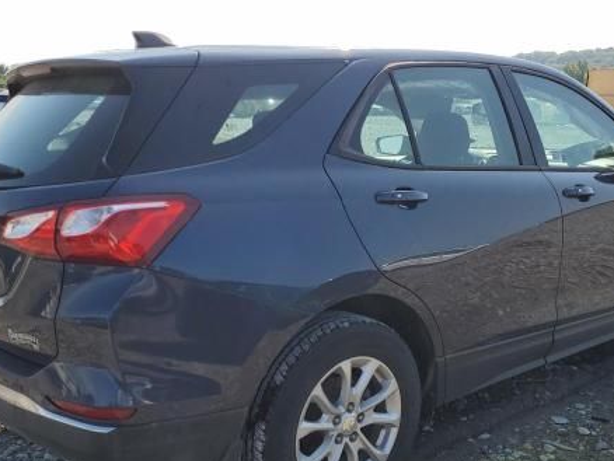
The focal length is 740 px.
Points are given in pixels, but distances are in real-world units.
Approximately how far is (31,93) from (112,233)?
106cm

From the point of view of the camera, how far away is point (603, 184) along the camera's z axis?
12.3ft

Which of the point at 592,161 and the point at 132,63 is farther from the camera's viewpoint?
the point at 592,161

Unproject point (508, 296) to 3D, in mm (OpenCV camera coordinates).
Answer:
(887, 290, 3217)

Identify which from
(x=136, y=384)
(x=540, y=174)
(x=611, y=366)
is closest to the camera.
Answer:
(x=136, y=384)

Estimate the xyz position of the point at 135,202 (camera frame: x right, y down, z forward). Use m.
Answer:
(-0.51, -0.08, 2.25)

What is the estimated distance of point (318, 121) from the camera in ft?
8.88

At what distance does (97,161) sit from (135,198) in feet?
0.63

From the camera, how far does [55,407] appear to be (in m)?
2.31

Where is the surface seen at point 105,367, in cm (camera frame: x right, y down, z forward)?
(-60, 41, 222)

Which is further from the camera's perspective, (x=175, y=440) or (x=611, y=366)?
(x=611, y=366)

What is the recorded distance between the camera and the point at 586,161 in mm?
3791

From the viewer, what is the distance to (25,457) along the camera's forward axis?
327 cm

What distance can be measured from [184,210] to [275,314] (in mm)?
443

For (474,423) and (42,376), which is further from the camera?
(474,423)

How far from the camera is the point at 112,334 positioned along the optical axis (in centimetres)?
218

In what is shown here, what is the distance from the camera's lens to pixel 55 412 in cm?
231

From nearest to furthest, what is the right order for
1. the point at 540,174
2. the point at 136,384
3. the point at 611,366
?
the point at 136,384 < the point at 540,174 < the point at 611,366

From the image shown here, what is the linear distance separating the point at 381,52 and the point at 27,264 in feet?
5.23

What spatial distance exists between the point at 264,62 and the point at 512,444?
2.06 metres

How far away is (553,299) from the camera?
3.45 m

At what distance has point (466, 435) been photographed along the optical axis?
3.47 m

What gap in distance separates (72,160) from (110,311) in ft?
1.72
